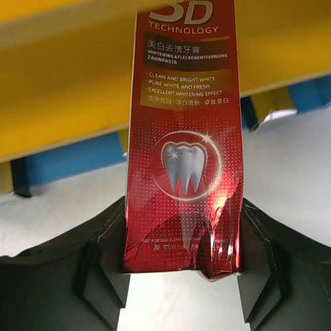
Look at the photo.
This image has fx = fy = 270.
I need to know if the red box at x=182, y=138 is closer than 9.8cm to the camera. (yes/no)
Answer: no
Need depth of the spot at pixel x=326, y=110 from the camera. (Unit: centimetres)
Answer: I'd estimate 34.8cm.
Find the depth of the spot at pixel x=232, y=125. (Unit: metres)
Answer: Somewhere near 0.132m.
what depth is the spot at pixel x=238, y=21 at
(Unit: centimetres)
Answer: Roughly 22.9cm.
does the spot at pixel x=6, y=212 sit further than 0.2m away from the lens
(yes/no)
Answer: yes
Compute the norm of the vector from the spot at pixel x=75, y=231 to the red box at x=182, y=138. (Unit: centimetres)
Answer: I'd say 6.2cm.
